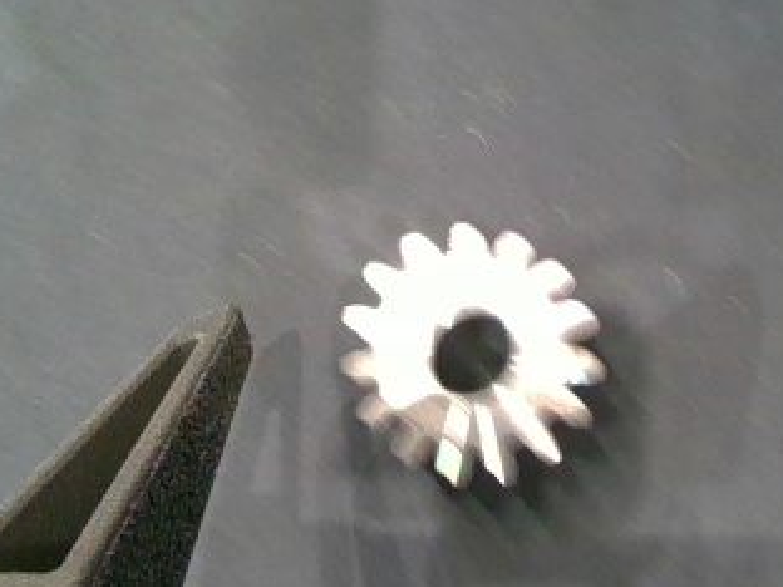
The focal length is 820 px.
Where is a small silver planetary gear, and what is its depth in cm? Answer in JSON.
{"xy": [473, 364], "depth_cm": 14.5}
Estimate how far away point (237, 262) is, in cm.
15.9
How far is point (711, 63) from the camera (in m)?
0.163
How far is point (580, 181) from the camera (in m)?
0.162
